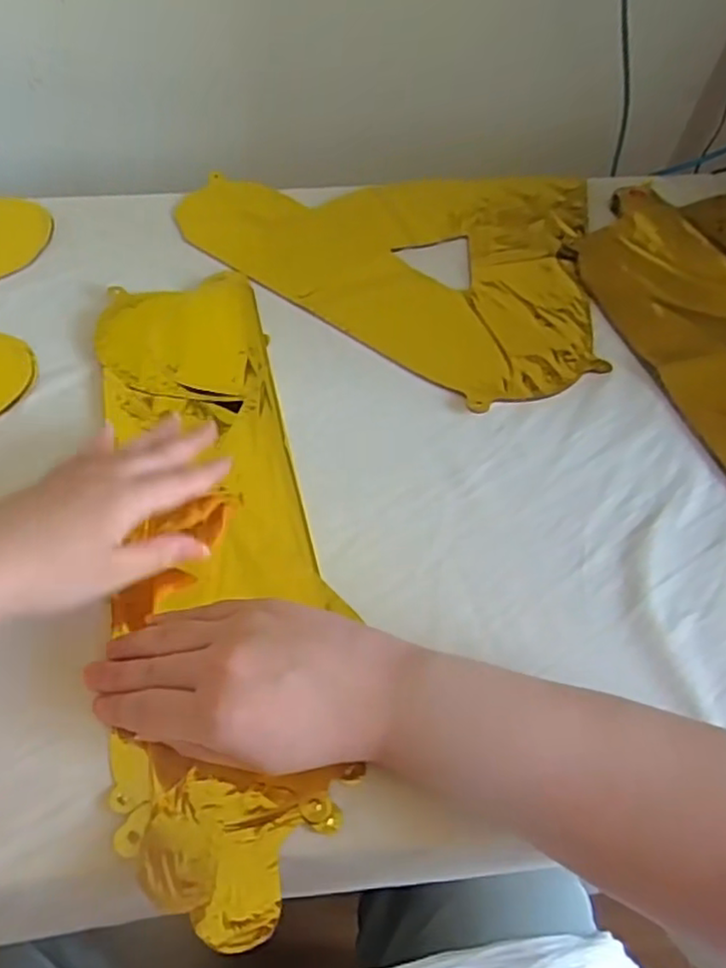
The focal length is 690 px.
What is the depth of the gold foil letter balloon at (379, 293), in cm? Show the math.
Edges: (175, 222), (586, 225)
Real span ≈ 36.3 cm
Span in pixels = √((586 - 175)² + (225 - 222)²) = 411 px
Distance = focal length · real span / span in pixels = 690 · 36.3 / 411 = 60.9 cm
